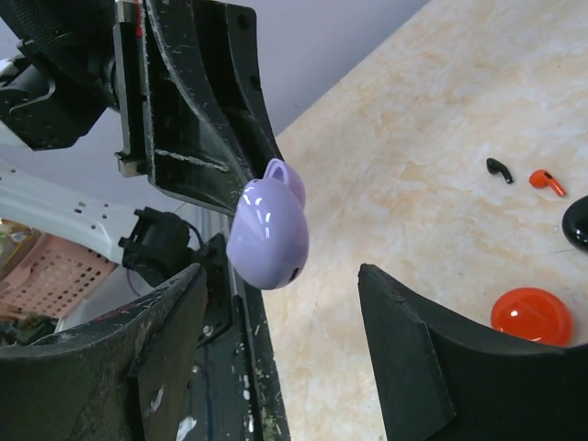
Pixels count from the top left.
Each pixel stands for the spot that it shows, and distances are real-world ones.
From the point at (189, 186) to the point at (535, 124) it is 34.1 cm.
Going straight from the point at (281, 130) to the point at (380, 60) covers 23.9 cm.
In this image, the depth of the point at (380, 60) is roughly 61.3 cm.
distance from the point at (71, 299) to the point at (32, 38) is roughly 80.4 cm
Looking at the point at (281, 130) and the point at (535, 124), what sits nearer the lens is the point at (535, 124).
The estimated depth of the point at (189, 186) from the camera is 20.2 cm.
Of the point at (71, 299) and the point at (560, 96), the one nearer the lens is the point at (560, 96).
